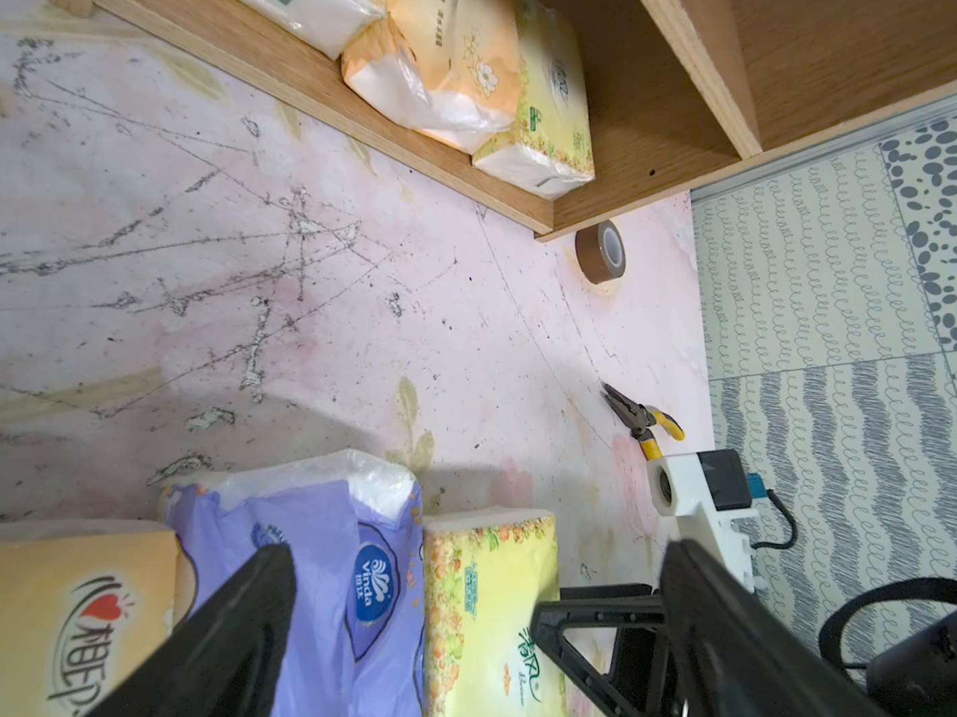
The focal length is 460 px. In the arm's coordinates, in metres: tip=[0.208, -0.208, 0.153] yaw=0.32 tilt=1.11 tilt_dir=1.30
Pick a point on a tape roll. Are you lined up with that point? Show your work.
Tape roll: at (602, 259)
Where the gripper would land, going straight down: (219, 536)
Error right in the image ≈ 0.286 m
Error up in the image ≈ 0.211 m
Image right, in the arm's axes = (cos(yaw), sin(yaw)) = (cos(0.32), sin(0.32)) = (0.949, 0.315)
Image up, in the arm's axes = (-sin(yaw), cos(yaw)) = (-0.315, 0.949)
Move = error right × image right + error up × image up = 0.286 × (0.949, 0.315) + 0.211 × (-0.315, 0.949) = (0.205, 0.290) m
New position = tip + move = (0.208, -0.208) + (0.205, 0.290) = (0.413, 0.082) m
Length of the move = √(0.205² + 0.290²) = 0.355 m
Lined up (within 0.02 m)? 0.355 ≥ 0.02, so no
